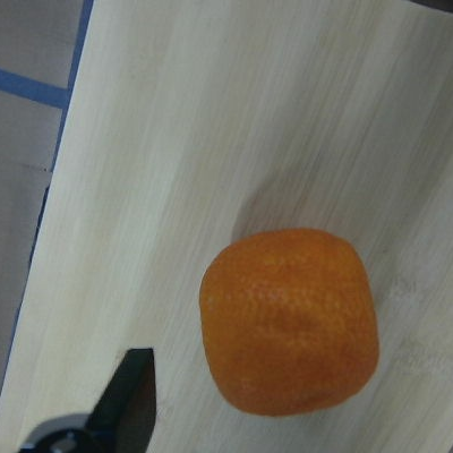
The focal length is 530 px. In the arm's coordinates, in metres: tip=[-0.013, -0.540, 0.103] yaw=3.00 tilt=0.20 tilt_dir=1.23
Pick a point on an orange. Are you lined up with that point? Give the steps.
Orange: at (291, 333)
Going straight down, the gripper lands at: (306, 315)
Offset right in the image ≈ -0.005 m
Offset up in the image ≈ -0.006 m
Image right, in the arm's axes = (cos(yaw), sin(yaw)) = (cos(3.00), sin(3.00)) = (-0.990, 0.141)
Image up, in the arm's axes = (-sin(yaw), cos(yaw)) = (-0.141, -0.990)
Move = offset right * image right + offset up * image up = -0.005 * (-0.990, 0.141) + (-0.006) * (-0.141, -0.990) = (0.006, 0.005) m
Goal = tip + move = (-0.013, -0.540) + (0.006, 0.005) = (-0.007, -0.535) m
Length of the move = sqrt(0.006^2 + 0.005^2) = 0.008 m
Lined up (within 0.02 m)? 0.008 < 0.02, so yes
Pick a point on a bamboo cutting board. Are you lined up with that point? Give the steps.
Bamboo cutting board: at (261, 91)
Going straight down, the gripper lands at: (306, 315)
Offset right in the image ≈ -0.018 m
Offset up in the image ≈ 0.072 m
Image right, in the arm's axes = (cos(yaw), sin(yaw)) = (cos(3.00), sin(3.00)) = (-0.990, 0.141)
Image up, in the arm's axes = (-sin(yaw), cos(yaw)) = (-0.141, -0.990)
Move = offset right * image right + offset up * image up = -0.018 * (-0.990, 0.141) + 0.072 * (-0.141, -0.990) = (0.008, -0.074) m
Goal = tip + move = (-0.013, -0.540) + (0.008, -0.074) = (-0.005, -0.614) m
Length of the move = sqrt(0.008^2 + (-0.074)^2) = 0.074 m
Lined up (within 0.02 m)? 0.074 >= 0.02, so no
